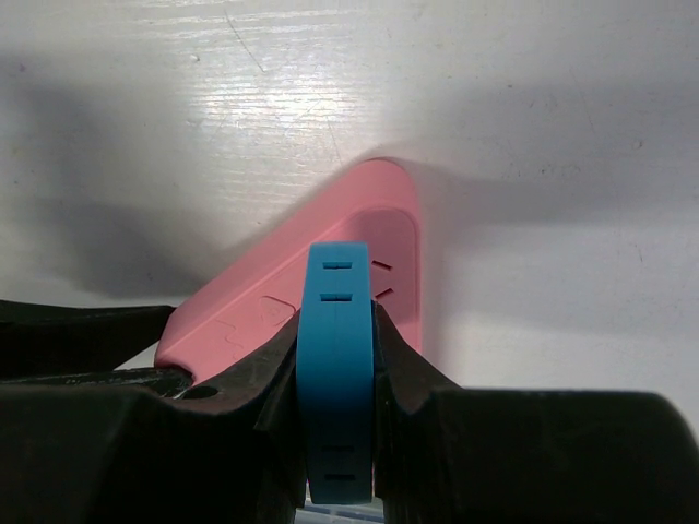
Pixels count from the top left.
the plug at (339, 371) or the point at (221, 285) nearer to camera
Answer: The plug at (339, 371).
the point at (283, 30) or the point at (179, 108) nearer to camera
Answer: The point at (283, 30).
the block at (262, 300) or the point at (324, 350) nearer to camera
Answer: The point at (324, 350).
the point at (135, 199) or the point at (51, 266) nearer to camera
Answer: The point at (135, 199).
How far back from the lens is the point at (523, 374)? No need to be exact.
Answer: 0.22 metres.
